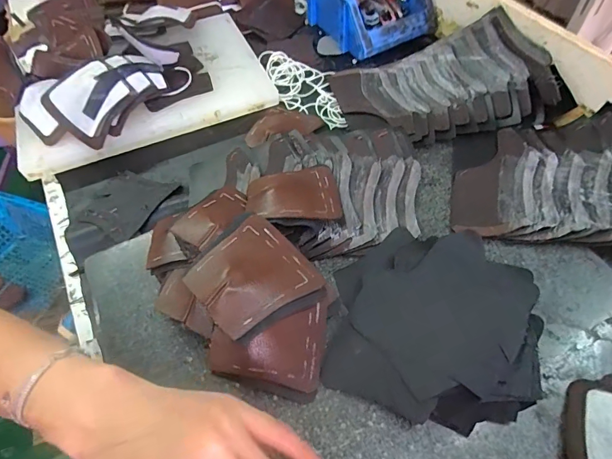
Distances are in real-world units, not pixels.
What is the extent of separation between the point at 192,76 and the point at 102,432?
40.3cm

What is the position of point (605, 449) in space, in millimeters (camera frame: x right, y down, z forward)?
(181, 133, 236)

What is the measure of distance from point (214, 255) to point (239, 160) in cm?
14.8

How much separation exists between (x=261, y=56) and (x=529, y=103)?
0.34 meters

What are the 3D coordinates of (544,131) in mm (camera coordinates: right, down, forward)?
(260, -107, 426)

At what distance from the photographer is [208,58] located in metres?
0.51

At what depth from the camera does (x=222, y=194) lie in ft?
1.17

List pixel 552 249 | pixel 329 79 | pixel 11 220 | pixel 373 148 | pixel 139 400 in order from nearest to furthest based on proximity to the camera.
1. pixel 139 400
2. pixel 552 249
3. pixel 373 148
4. pixel 329 79
5. pixel 11 220

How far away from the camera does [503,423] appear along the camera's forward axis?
0.864ft

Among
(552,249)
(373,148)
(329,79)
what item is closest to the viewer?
(552,249)

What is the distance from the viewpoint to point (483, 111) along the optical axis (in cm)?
43.7

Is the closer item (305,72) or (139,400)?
(139,400)

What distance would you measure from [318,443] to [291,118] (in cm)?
35.1

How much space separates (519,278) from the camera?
29.6cm

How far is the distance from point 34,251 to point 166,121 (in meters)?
0.88

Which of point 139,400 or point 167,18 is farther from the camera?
point 167,18

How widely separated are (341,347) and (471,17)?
1.454ft

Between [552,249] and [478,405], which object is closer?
[478,405]

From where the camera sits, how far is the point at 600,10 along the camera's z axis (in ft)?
4.80

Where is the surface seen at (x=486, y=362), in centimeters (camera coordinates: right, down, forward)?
(12.5, 9.2, 27.0)

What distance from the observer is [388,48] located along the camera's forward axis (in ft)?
1.75

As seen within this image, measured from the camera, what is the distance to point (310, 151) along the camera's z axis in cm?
40.8

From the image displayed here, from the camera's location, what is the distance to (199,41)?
528mm
